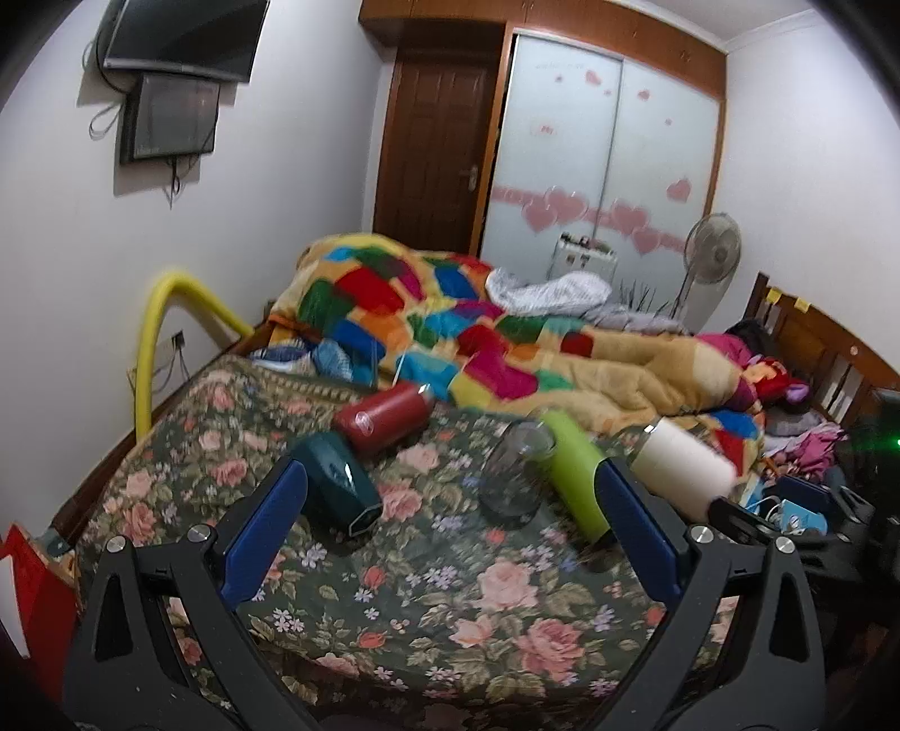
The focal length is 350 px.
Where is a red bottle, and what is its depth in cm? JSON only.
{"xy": [386, 419], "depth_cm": 37.8}
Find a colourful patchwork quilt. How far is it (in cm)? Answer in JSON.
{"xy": [478, 332], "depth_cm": 82.4}
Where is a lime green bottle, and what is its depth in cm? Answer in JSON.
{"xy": [574, 473], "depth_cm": 33.3}
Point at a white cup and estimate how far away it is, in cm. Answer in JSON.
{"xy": [684, 470], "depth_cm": 31.8}
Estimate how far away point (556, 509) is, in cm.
34.8
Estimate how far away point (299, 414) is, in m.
0.55
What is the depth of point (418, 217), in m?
2.74
